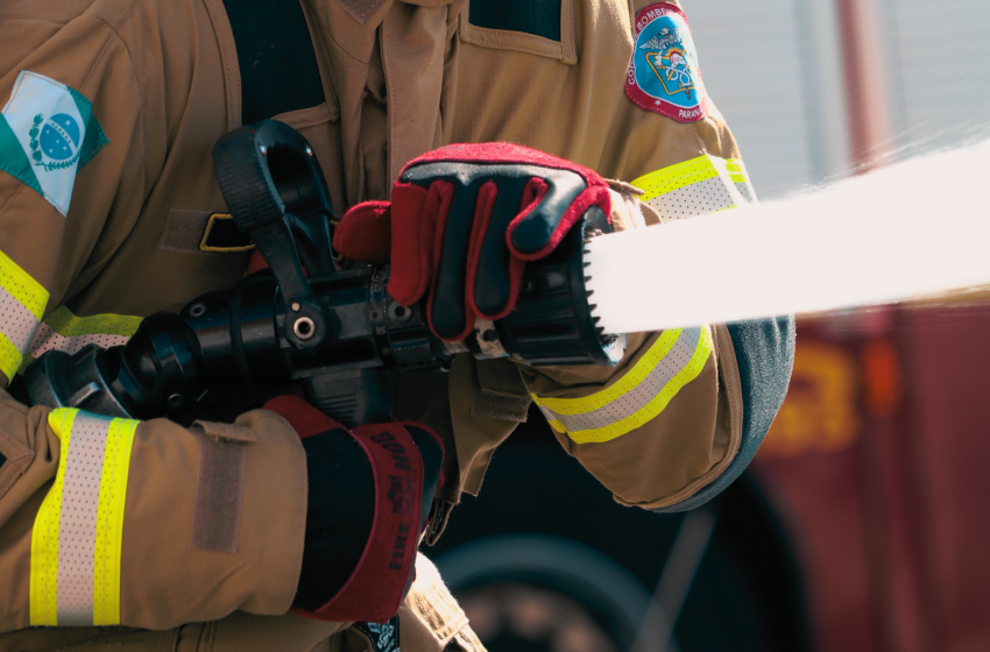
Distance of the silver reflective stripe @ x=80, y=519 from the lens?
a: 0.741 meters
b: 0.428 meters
a
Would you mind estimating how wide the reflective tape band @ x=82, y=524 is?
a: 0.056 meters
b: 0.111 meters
a
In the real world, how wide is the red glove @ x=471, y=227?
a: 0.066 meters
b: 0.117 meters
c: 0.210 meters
b
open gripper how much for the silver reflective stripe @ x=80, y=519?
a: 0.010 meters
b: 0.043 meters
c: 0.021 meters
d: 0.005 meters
c
